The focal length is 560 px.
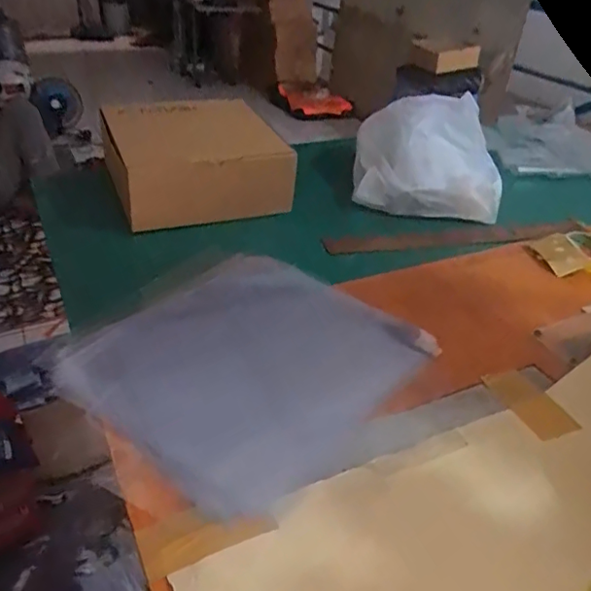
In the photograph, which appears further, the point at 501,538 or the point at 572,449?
the point at 572,449

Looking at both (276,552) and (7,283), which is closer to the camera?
(276,552)

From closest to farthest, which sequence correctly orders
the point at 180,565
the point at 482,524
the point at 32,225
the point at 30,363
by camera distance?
the point at 180,565
the point at 482,524
the point at 30,363
the point at 32,225

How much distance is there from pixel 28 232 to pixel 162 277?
2008 millimetres

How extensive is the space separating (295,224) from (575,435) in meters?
0.527

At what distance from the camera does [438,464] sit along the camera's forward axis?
504 mm

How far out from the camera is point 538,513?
474mm

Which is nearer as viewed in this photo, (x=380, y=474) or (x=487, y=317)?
(x=380, y=474)

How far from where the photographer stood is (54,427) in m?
1.354

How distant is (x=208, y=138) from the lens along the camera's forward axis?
1.162 m

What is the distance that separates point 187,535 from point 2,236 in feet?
7.914

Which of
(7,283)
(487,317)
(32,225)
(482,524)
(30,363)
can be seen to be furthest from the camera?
(32,225)

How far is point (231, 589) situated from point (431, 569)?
14.7 cm

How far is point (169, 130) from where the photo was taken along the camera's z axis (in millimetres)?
1040

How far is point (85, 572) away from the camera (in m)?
1.191

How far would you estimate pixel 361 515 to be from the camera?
1.459 ft

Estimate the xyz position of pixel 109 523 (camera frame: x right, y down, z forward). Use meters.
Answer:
(-0.444, 0.544, 1.342)

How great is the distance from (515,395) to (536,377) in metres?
0.037

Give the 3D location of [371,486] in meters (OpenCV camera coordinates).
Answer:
(0.064, 0.159, 0.469)

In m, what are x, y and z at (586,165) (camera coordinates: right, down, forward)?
(0.602, -0.268, 1.162)

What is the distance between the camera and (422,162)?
35.20 inches

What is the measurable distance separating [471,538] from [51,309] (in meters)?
1.816

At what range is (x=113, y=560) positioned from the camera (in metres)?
1.274
